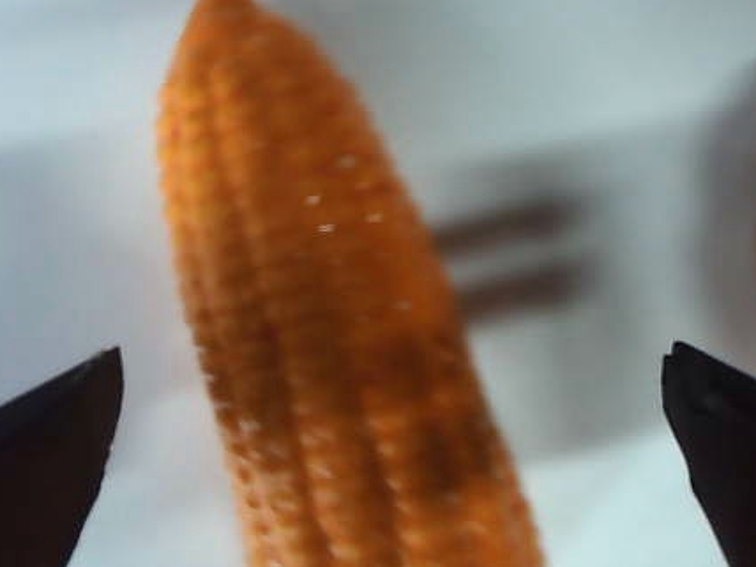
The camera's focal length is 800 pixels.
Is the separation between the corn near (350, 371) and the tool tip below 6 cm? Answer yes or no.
Yes
